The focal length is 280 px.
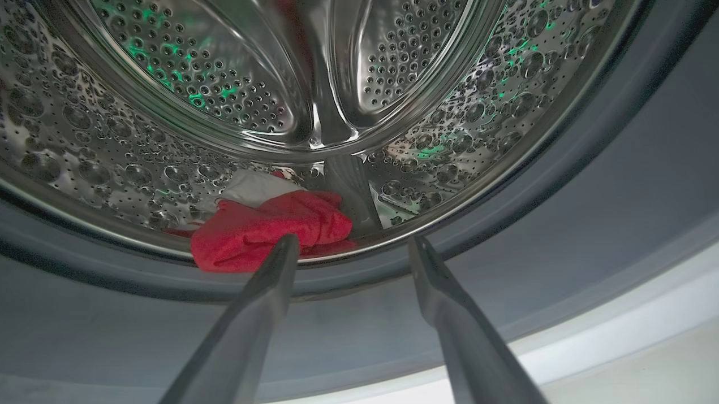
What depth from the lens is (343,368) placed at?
5.40 inches

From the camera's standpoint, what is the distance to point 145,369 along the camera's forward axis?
5.21 inches

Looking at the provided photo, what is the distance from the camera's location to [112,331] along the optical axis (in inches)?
5.45

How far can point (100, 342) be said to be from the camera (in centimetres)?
13.2

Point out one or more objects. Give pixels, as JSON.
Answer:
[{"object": "red cloth", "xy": [262, 237]}, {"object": "steel drum", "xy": [224, 83]}, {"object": "grey rubber ring", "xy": [590, 213]}]

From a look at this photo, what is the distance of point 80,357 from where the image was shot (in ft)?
0.398
